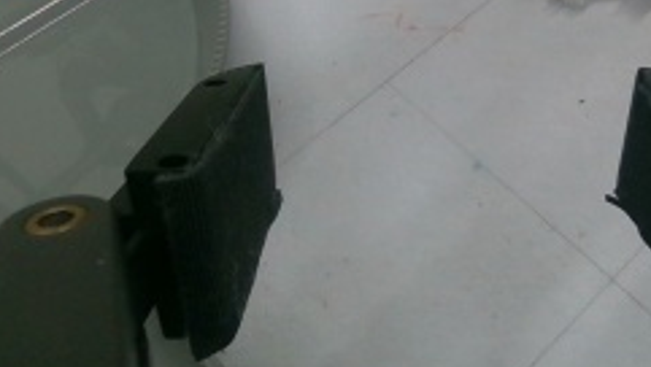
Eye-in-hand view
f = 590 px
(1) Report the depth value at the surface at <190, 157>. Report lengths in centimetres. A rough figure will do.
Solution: 8 centimetres
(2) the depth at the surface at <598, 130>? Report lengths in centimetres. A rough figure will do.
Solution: 17 centimetres
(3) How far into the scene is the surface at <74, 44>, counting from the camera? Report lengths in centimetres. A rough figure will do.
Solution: 22 centimetres
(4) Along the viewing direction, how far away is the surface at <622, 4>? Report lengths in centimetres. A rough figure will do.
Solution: 19 centimetres
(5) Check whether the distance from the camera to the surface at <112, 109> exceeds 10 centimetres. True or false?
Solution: true
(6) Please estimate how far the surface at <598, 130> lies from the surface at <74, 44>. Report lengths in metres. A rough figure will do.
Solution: 0.18 metres
